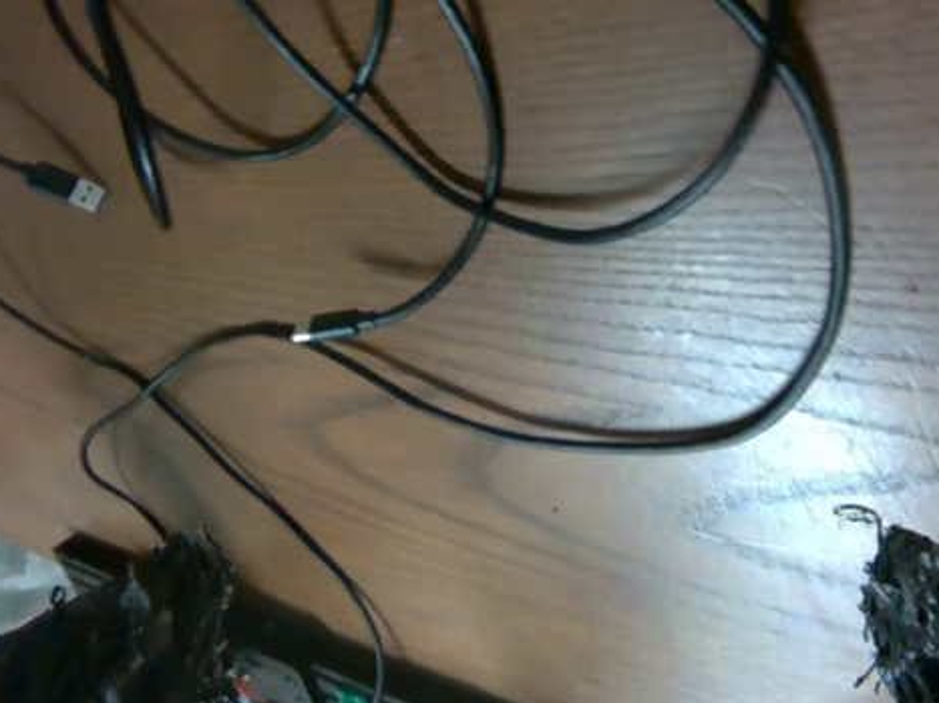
To reach the USB plug at (49, 179), the hand has to go left.
To point right at the USB plug at (49, 179), the image-frame shift for the gripper is up.
Along where the gripper points, the separation between its tips and the USB plug at (49, 179) is 23.6 centimeters.
